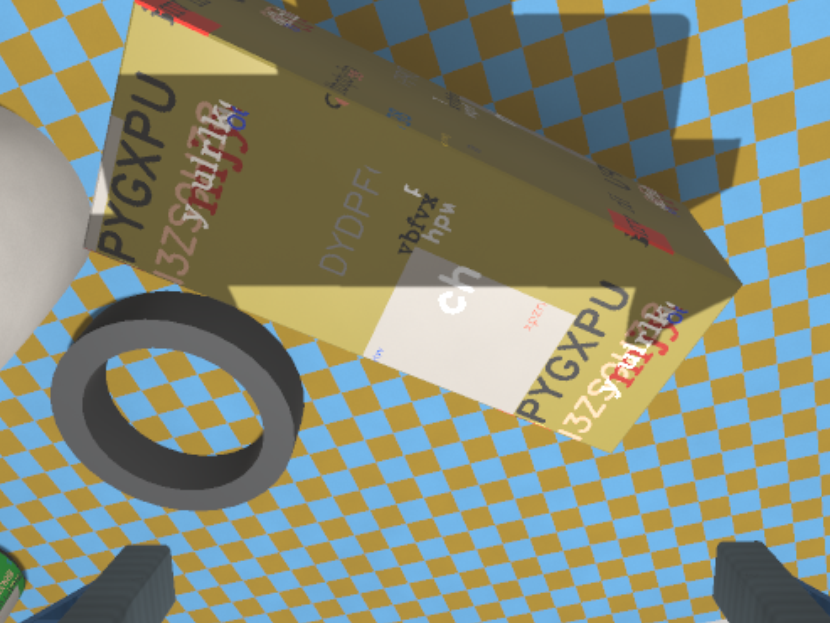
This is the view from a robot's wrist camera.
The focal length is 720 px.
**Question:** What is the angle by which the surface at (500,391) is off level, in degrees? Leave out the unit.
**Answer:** 0

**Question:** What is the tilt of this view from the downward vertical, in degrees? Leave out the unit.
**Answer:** 29

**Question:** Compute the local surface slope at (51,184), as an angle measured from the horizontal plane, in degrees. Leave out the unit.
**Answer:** 85

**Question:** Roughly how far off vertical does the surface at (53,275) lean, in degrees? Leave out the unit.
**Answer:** 3

